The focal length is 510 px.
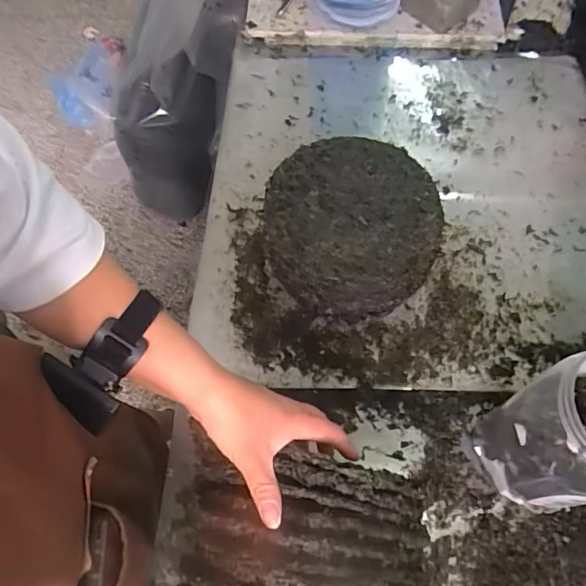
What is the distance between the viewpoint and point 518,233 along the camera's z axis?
0.69 m

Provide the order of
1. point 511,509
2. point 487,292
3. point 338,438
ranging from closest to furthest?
point 338,438 → point 511,509 → point 487,292

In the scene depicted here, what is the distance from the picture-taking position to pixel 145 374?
37.3cm

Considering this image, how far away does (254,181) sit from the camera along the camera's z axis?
75.0cm

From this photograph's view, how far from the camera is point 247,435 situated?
37.4cm

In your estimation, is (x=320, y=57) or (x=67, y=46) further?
(x=67, y=46)

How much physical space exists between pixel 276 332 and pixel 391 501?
0.28 meters

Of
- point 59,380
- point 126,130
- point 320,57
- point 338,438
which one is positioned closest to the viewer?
point 59,380

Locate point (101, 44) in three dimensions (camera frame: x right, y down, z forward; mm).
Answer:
(-643, -832, 1696)

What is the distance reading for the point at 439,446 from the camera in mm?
584

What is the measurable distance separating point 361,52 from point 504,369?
25.05 inches

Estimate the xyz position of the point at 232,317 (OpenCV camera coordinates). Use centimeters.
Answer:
(-7.6, 3.0, 63.5)

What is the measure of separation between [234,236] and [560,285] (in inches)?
17.15

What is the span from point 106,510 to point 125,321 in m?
0.14

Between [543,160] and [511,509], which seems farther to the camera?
[543,160]

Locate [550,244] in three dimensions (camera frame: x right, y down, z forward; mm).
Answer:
(349, -66, 686)

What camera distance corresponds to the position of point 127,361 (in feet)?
1.19

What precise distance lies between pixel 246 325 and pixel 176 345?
26.2cm

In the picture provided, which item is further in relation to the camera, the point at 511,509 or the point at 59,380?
the point at 511,509

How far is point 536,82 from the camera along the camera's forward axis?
83.0cm

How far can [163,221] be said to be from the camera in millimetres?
1560

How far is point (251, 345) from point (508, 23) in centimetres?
76.7

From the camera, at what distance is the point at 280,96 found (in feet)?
2.74
